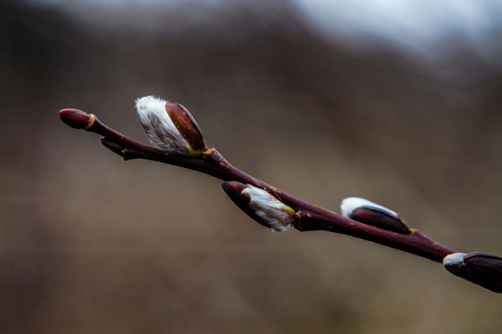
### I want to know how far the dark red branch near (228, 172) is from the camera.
5.0 centimeters

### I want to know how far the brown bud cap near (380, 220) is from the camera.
5.6 centimeters

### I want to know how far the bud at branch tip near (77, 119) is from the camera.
4.4 centimeters

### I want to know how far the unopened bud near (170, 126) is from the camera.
4.8 centimeters

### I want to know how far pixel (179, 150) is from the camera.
4.9 centimeters

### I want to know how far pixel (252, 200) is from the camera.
4.4 centimeters

